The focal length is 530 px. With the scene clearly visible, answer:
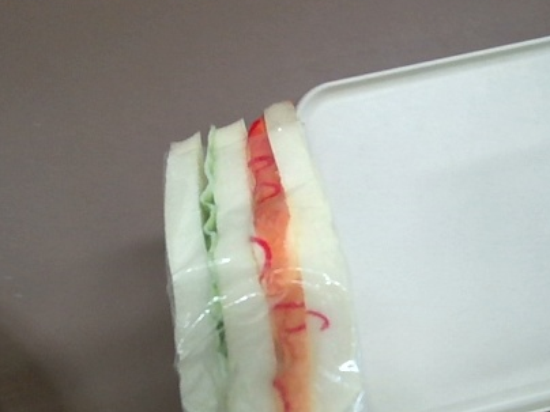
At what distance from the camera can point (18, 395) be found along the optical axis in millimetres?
383

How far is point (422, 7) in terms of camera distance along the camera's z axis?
0.380 meters

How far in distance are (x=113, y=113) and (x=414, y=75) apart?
214 millimetres

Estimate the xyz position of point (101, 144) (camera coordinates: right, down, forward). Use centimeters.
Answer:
(-12.1, -4.2, 38.6)

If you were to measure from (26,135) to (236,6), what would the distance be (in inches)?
6.77

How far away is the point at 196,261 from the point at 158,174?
0.788ft

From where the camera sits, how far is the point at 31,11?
389 millimetres

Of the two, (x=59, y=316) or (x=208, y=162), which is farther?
(x=59, y=316)

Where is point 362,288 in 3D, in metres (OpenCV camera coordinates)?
(0.064, 0.060, 0.374)

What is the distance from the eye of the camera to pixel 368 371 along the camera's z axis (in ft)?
1.222

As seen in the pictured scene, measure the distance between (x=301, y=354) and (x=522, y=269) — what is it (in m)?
0.298

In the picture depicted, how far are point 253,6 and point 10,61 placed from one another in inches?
6.81

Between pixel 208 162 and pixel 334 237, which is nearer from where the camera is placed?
pixel 334 237

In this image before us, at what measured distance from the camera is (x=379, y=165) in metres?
0.377

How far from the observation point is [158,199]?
0.384 metres

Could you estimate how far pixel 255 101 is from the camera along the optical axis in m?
0.383

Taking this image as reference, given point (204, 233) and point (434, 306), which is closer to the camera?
point (204, 233)

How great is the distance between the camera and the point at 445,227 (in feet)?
1.229

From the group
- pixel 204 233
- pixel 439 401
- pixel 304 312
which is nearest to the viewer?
pixel 304 312

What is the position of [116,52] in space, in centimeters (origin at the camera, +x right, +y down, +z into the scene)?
(-10.9, -10.6, 38.7)

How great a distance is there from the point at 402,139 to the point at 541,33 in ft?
0.418

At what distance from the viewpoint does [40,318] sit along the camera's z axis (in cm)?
38.4

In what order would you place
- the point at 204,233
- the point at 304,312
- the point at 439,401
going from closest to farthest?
the point at 304,312
the point at 204,233
the point at 439,401
